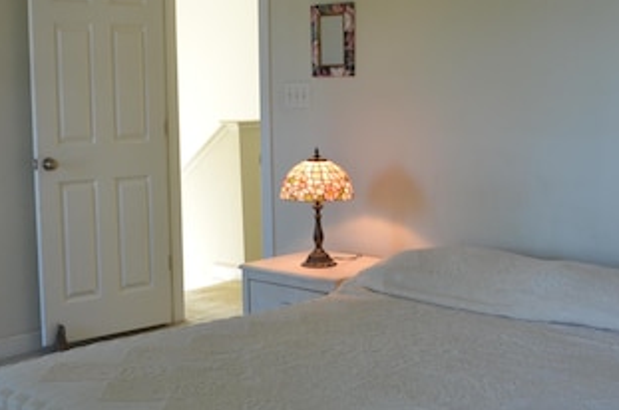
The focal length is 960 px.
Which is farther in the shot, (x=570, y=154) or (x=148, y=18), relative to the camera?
(x=148, y=18)

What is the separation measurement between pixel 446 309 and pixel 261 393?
98cm

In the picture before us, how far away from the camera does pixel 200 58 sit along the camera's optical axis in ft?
22.2

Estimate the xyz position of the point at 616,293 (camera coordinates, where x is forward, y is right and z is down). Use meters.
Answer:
(2.79, 0.89, 0.26)

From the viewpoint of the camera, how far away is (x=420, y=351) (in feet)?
8.46

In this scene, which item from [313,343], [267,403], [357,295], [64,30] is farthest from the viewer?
[64,30]

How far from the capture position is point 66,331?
15.0ft

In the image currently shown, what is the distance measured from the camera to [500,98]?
3.53 meters

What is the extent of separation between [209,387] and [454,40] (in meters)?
1.90

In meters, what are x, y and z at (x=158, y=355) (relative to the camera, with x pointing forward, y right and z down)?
(2.54, -0.40, 0.40)

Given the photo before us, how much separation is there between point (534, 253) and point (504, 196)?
0.79 ft

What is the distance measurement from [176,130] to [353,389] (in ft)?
9.64

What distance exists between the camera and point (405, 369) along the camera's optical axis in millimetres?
2419

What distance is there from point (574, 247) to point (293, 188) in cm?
107

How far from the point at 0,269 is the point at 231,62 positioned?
8.44 ft

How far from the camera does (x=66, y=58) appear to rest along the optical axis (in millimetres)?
4495

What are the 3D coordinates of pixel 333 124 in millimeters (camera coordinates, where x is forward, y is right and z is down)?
(4127, 102, -346)

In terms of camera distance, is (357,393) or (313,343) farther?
(313,343)

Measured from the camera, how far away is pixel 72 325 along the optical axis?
4.60 m

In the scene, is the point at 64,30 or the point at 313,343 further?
the point at 64,30

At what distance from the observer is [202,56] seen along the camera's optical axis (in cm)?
675

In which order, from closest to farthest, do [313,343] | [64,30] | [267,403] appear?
[267,403] → [313,343] → [64,30]

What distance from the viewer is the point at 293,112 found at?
14.1 ft
